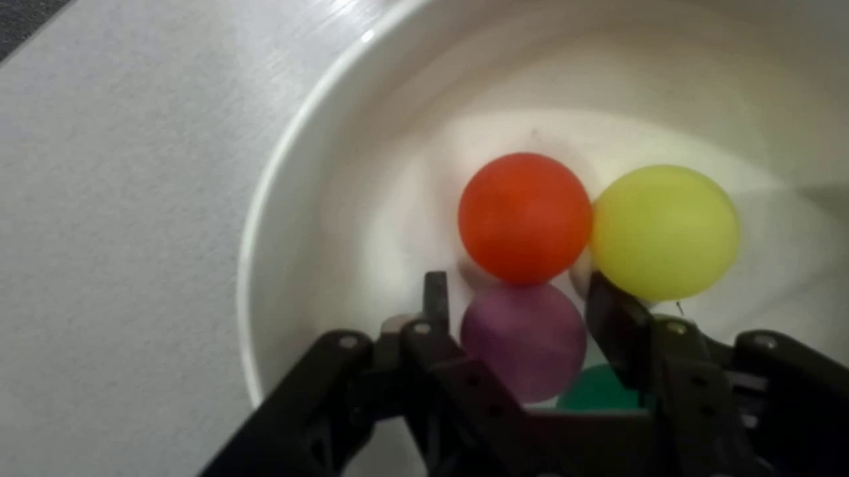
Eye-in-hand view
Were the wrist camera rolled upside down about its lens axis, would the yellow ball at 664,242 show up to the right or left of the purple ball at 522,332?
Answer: Left
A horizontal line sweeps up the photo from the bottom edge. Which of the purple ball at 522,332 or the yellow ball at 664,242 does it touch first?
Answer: The purple ball
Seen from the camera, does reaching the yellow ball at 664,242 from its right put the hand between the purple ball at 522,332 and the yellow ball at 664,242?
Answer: No
